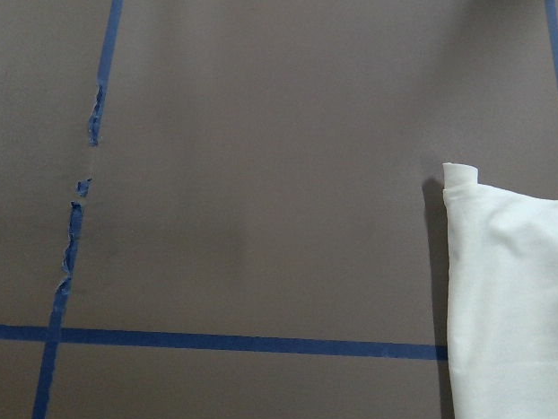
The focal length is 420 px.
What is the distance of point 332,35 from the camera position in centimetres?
36.8

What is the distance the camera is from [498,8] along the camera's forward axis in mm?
382

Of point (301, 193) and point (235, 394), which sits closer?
point (235, 394)

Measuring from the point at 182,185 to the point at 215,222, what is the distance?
40 mm

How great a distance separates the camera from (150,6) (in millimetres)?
370

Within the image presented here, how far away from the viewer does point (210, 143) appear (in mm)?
335

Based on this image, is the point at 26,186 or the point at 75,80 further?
the point at 75,80

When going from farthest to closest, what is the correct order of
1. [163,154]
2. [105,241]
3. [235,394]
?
[163,154] > [105,241] > [235,394]

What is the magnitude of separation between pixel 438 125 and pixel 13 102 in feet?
1.143

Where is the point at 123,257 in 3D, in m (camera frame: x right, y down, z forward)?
(-0.114, 0.036, 0.307)

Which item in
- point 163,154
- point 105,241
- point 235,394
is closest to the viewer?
point 235,394

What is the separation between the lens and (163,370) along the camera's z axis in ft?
0.937

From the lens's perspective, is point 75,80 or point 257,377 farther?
point 75,80

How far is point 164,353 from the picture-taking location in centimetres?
28.9

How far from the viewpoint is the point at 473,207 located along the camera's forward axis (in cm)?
32.3

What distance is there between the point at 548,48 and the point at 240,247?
1.071ft

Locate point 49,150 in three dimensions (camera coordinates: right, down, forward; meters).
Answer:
(-0.180, -0.046, 0.329)

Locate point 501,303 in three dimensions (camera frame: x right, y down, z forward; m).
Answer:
(0.162, 0.069, 0.302)

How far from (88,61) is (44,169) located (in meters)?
0.100

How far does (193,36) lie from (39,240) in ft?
0.684

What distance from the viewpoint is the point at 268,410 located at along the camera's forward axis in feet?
0.920

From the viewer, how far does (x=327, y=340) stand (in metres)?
0.294
